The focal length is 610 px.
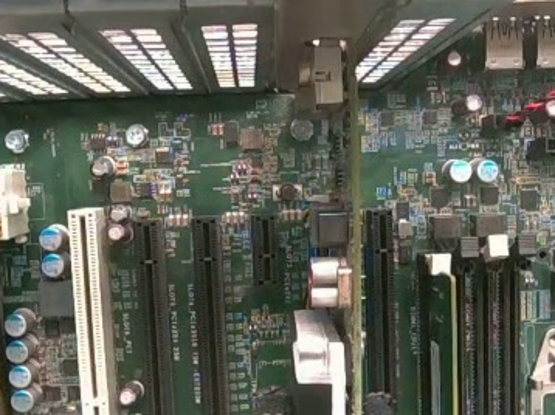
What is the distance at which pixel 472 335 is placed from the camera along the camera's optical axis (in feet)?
0.731

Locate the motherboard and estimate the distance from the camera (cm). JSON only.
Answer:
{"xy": [196, 161], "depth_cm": 21.9}

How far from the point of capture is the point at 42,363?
218 mm

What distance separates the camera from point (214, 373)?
222 millimetres

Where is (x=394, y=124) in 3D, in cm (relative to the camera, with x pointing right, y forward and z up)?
(4.2, 22.1, 3.0)

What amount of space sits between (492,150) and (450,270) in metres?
0.048

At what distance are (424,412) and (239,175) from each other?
111 mm

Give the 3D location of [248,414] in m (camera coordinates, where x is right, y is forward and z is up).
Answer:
(-0.010, 0.222, -0.076)

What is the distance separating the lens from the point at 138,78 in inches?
7.06

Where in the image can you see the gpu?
(320, 378)

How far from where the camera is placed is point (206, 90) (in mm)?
207

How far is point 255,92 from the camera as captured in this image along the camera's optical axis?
0.216 m

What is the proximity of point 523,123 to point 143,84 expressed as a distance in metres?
0.129

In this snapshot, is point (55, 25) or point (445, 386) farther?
point (445, 386)

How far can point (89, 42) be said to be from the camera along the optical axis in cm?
13.1

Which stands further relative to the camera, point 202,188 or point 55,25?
point 202,188

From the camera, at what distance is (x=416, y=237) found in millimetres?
223

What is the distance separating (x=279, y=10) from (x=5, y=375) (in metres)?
0.169

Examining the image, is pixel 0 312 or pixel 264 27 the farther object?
pixel 0 312
